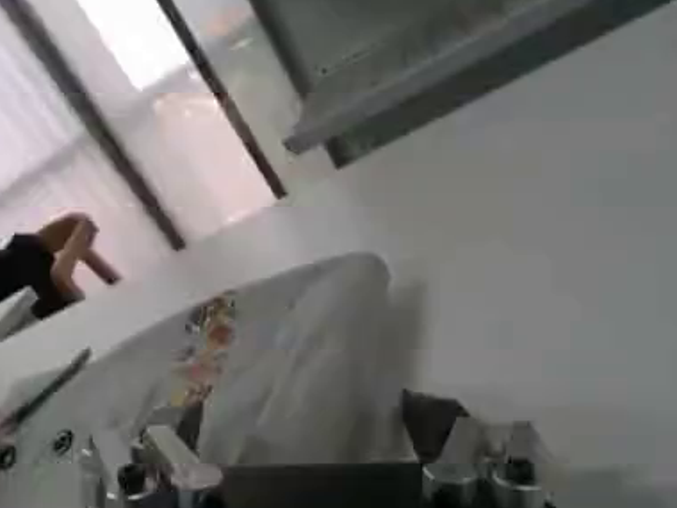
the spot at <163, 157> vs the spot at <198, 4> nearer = spot at <198, 4>
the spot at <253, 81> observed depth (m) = 1.6
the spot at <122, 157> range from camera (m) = 1.8
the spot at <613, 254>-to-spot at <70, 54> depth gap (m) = 1.5
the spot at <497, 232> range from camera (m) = 0.3
